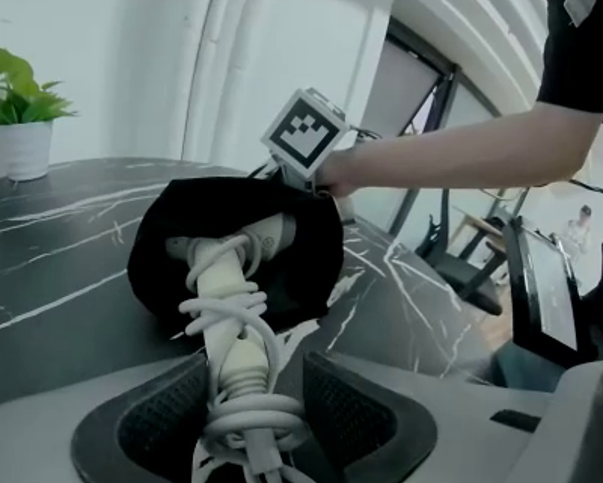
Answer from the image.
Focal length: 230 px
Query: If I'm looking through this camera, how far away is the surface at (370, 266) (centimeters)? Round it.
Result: 33 centimeters
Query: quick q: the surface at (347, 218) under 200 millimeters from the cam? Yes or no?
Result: no
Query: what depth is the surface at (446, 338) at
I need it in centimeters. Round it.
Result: 23 centimeters
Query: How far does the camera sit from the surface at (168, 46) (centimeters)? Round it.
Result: 58 centimeters
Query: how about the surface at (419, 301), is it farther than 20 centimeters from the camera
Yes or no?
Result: yes
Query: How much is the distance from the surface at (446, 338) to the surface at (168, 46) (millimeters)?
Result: 1084 millimeters
